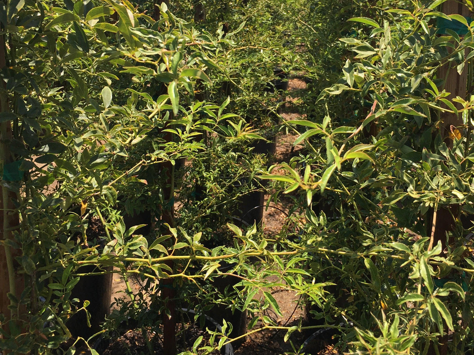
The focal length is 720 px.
(1) Give the depth of the wooden post at <461, 9> relative to the camera.
A. 1.8 ft B. 3.7 ft
Solution: B.
(2) the depth at the black nursery pot at <228, 310>?
A. 7.5 ft B. 11.2 ft C. 5.1 ft
Solution: C.
